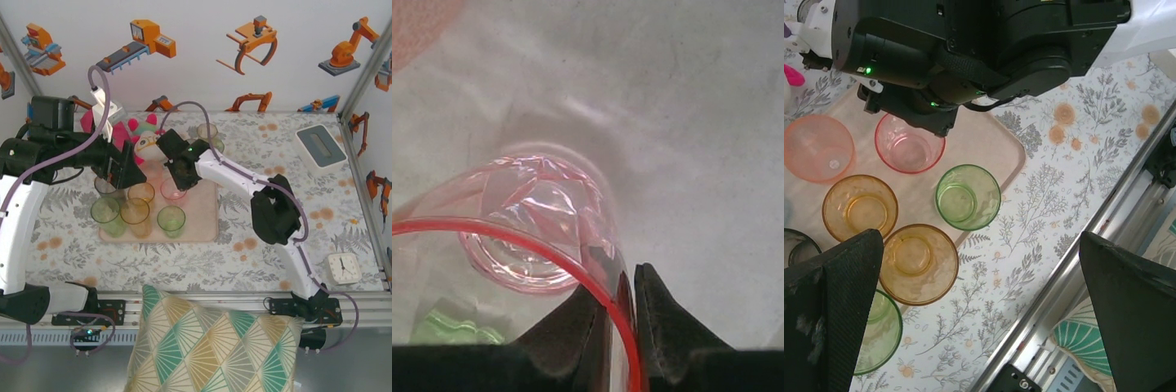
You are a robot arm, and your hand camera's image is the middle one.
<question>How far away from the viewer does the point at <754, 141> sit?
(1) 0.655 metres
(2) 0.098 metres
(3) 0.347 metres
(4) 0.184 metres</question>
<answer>(4) 0.184 metres</answer>
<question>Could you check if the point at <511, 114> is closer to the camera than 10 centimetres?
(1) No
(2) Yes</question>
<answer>(1) No</answer>
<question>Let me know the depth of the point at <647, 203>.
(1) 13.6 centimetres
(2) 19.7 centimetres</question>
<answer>(2) 19.7 centimetres</answer>
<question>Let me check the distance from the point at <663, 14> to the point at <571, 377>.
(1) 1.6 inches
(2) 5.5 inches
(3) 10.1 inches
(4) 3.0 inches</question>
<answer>(2) 5.5 inches</answer>
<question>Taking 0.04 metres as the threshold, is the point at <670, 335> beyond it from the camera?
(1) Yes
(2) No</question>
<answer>(1) Yes</answer>
